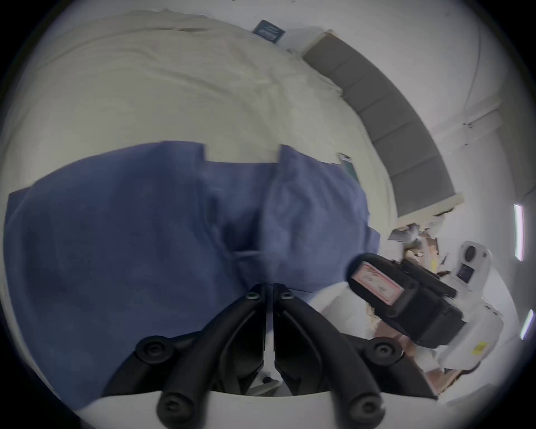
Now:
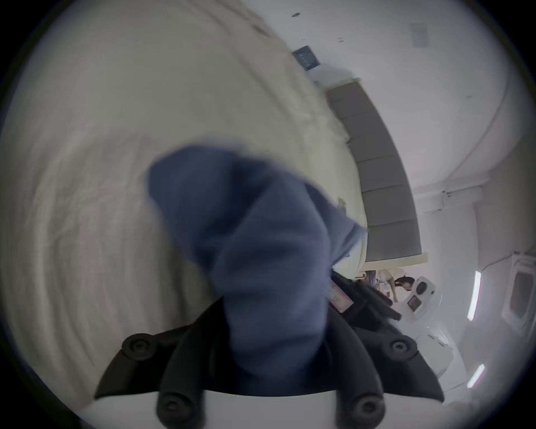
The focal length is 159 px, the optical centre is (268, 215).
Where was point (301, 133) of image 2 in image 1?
[250, 99]
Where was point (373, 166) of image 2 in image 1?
[376, 111]
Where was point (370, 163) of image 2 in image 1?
[372, 109]
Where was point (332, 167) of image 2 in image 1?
[315, 122]
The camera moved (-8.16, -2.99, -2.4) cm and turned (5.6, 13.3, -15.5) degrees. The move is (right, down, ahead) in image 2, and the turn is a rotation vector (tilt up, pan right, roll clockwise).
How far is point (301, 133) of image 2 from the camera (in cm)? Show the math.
Match in image 1: (250, 99)
Lens distortion: too large to triangulate
Estimated depth ≈ 23.0 cm
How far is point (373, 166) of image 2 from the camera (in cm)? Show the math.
Match in image 1: (376, 111)
Lens distortion: too large to triangulate
Estimated depth ≈ 64.4 cm
